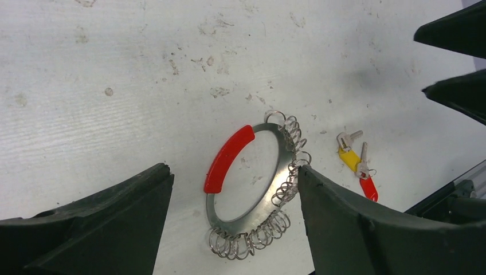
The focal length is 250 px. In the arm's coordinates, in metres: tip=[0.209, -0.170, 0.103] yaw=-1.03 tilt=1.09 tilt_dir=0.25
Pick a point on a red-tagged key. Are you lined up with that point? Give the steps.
Red-tagged key: at (367, 183)
Spot straight below the gripper: (187, 169)
Error right in the image ≈ 0.256 m
Error up in the image ≈ -0.015 m
Image right, in the arm's axes = (cos(yaw), sin(yaw)) = (cos(-1.03), sin(-1.03)) = (0.515, -0.857)
Image up, in the arm's axes = (-sin(yaw), cos(yaw)) = (0.857, 0.515)
Move = error right * image right + error up * image up = 0.256 * (0.515, -0.857) + (-0.015) * (0.857, 0.515) = (0.119, -0.227) m
Target = tip + move = (0.209, -0.170) + (0.119, -0.227) = (0.328, -0.397) m
Distance to move = sqrt(0.119^2 + (-0.227)^2) = 0.256 m
Lined up (within 0.02 m)? 0.256 >= 0.02, so no
